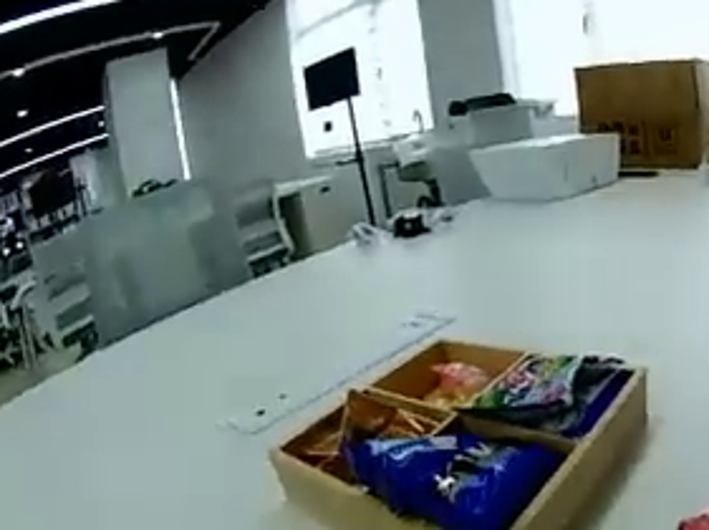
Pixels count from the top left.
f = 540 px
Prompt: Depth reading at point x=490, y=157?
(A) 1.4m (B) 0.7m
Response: A

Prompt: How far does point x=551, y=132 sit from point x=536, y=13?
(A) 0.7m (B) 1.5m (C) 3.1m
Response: A

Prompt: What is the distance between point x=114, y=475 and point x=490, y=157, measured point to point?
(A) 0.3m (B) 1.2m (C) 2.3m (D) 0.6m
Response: B

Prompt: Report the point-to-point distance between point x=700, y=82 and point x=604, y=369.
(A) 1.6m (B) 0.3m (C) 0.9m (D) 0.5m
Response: A

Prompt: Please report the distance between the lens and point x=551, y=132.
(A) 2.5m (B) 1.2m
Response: A

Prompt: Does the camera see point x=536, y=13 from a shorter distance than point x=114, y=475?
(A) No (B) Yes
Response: A

